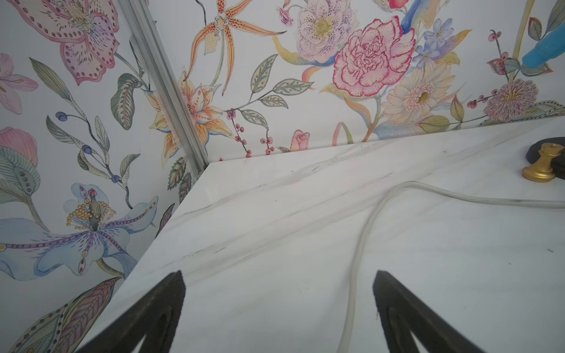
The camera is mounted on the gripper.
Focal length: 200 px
Operator: Say the depth of the surface at (359, 68).
(A) 3.9 inches (B) 16.2 inches (C) 8.0 inches
Robot: (B)
Operator: Estimate the depth separation of the surface at (176, 200) relative to the surface at (409, 15).
(A) 2.2 inches (B) 1.2 inches (C) 4.2 inches
Robot: (C)
Operator: Of the surface at (331, 296) and the surface at (297, 258), which is a longer way from the camera?
(A) the surface at (331, 296) (B) the surface at (297, 258)
Robot: (B)
Operator: From the camera's point of view, is the surface at (298, 176) more than 20 inches away?
(A) No (B) Yes
Robot: (A)
Operator: Checking: how far is the surface at (92, 287) from my camera right now?
(A) 7.6 inches (B) 17.0 inches (C) 11.3 inches
Robot: (C)
